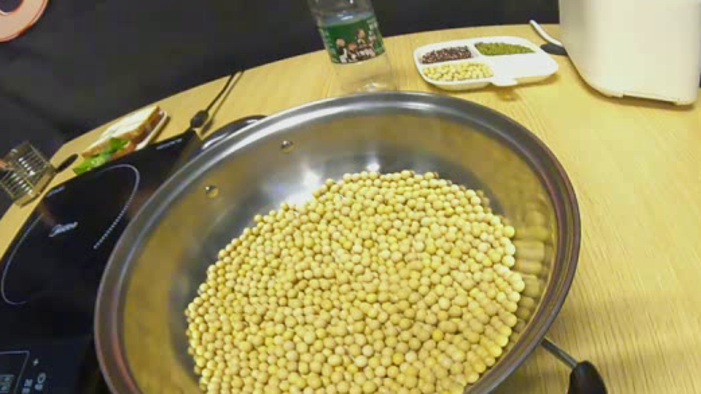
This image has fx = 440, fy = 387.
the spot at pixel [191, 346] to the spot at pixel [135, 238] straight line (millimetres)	87
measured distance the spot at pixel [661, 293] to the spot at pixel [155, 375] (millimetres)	273
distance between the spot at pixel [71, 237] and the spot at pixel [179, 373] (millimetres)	239
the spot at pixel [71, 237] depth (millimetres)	359
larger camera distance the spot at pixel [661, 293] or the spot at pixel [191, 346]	spot at pixel [191, 346]
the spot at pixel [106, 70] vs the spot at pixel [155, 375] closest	spot at pixel [155, 375]
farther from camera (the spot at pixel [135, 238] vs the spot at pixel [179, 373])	spot at pixel [135, 238]
